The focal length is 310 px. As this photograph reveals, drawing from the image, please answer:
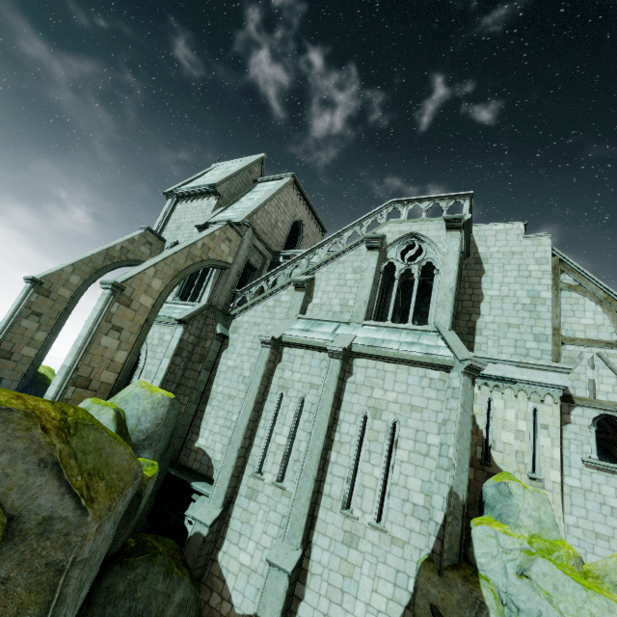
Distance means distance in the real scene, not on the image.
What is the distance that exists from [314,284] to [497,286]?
27.2 ft

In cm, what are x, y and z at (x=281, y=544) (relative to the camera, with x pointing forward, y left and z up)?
(919, 82, -702)

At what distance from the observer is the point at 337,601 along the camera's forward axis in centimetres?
845

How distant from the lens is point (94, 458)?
19.3ft

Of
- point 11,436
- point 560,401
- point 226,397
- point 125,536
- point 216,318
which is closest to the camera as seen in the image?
point 11,436

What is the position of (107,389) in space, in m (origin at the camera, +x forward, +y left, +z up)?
(11.87, 7.73, -3.13)

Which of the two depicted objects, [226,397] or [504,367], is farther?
[226,397]

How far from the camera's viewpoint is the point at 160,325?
53.7 feet

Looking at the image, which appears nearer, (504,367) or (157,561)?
(157,561)

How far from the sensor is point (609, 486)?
404 inches

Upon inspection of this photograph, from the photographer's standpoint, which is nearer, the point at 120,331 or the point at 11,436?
the point at 11,436

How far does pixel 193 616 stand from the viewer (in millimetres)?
8641

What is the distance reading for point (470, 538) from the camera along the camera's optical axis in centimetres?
805

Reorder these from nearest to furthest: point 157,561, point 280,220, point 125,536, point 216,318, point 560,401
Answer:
point 125,536, point 157,561, point 560,401, point 216,318, point 280,220

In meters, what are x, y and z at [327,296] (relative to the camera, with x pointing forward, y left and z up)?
(14.39, -0.88, 0.56)

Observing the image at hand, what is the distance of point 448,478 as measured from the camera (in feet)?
27.5

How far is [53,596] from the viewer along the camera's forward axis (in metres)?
4.38

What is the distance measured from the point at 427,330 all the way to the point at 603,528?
27.0ft

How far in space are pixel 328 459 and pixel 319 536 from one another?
7.03 ft

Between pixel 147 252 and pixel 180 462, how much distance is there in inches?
521

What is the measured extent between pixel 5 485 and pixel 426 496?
30.4ft

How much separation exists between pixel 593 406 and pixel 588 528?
4.00 meters

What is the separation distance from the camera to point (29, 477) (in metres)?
4.70
